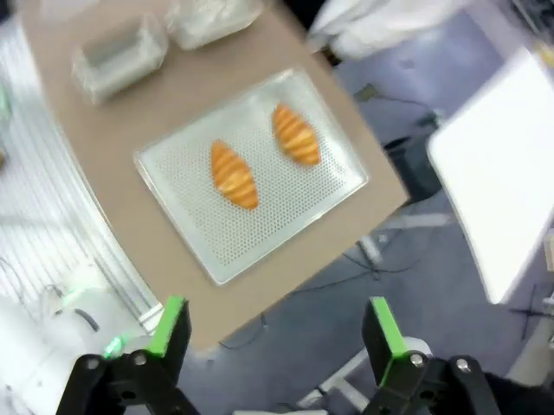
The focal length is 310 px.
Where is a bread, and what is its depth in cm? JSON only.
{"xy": [234, 179], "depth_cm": 57.3}
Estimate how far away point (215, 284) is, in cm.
59.4
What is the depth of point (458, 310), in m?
1.886
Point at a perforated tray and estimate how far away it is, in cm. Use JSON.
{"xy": [229, 237], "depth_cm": 60.8}
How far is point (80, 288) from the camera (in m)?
0.611
